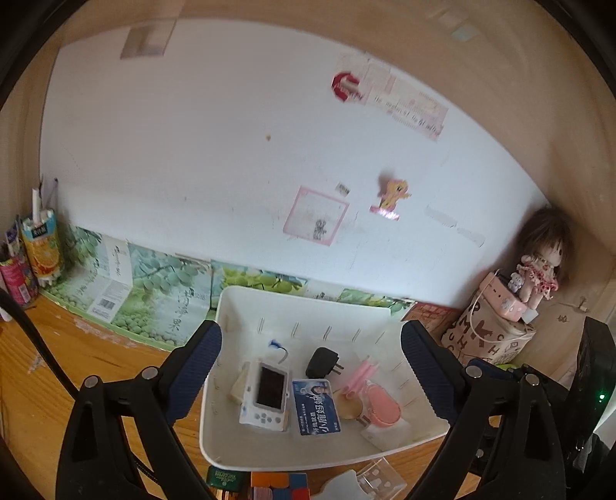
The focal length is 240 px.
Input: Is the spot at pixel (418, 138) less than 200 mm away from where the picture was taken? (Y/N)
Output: N
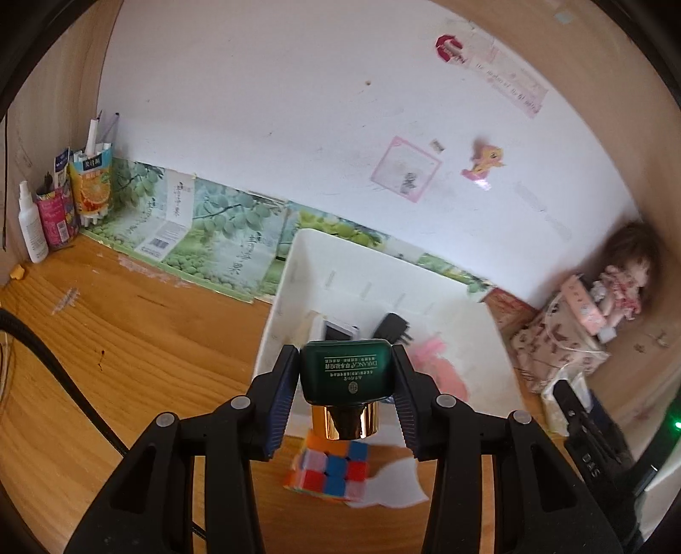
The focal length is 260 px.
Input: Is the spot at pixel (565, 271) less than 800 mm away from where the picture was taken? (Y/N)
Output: Y
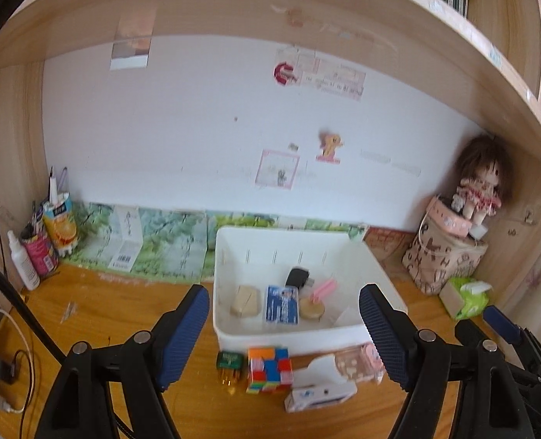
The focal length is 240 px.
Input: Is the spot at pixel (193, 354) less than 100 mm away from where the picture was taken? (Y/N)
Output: N
